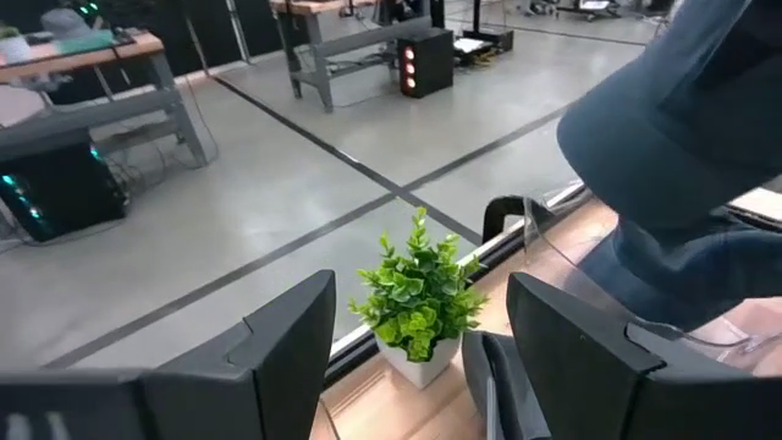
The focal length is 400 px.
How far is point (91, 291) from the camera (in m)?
1.861
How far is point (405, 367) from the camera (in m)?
0.402
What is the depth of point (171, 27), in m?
4.044
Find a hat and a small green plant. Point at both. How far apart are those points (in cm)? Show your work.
Hat: pixel (668, 135), depth ≈ 31.9 cm
Small green plant: pixel (419, 311), depth ≈ 33.9 cm
Offset across the image ≈ 24.9 cm
Depth offset = 33.9 − 31.9 = 2.0 cm
Distance = √(offset across the image² + depth offset²) = √(24.9² + 2.0²) = 25.0 cm
